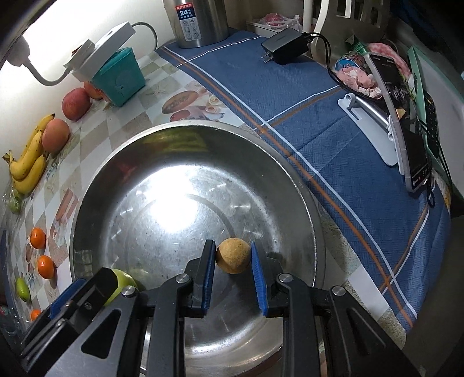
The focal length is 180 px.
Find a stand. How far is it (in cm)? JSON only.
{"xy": [374, 137], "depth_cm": 15.9}
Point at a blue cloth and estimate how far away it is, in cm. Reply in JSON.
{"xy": [319, 130], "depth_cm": 17.1}
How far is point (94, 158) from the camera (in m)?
0.197
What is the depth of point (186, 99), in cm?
20.7
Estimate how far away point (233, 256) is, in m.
0.112
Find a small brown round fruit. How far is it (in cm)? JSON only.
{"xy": [233, 259], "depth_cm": 11.2}
